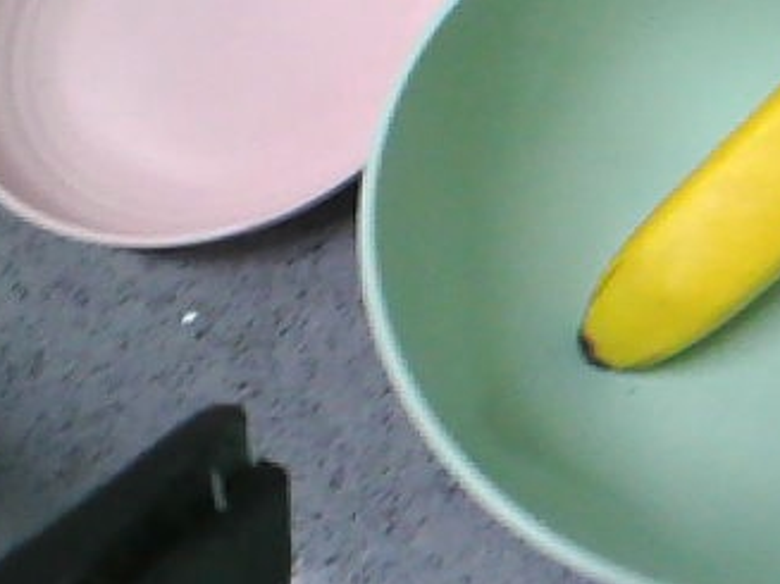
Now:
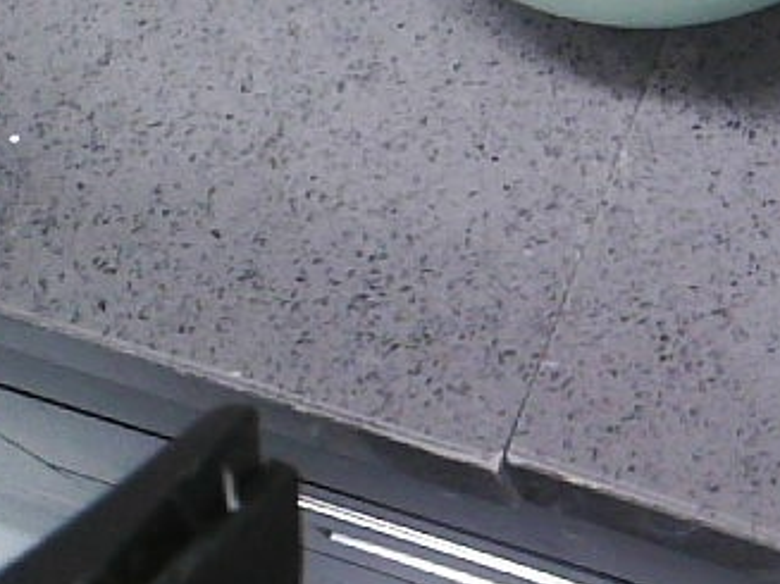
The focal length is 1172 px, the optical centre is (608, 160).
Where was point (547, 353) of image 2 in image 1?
out of view
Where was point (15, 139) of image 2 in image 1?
hidden
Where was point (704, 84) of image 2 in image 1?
out of view
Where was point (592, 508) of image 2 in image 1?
out of view
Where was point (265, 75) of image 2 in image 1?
[355, 469]
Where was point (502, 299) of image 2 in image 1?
out of view
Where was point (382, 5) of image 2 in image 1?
hidden
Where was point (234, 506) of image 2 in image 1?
on the gripper
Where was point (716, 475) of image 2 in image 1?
out of view
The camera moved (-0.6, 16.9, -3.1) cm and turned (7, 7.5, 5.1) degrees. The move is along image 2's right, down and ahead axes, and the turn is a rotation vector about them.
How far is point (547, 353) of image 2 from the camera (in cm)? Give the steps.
Match in image 1: out of view, so can't triangulate
Depth: about 30.6 cm
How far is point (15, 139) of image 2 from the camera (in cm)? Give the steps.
Match in image 1: hidden, so can't triangulate
Depth: about 35.1 cm
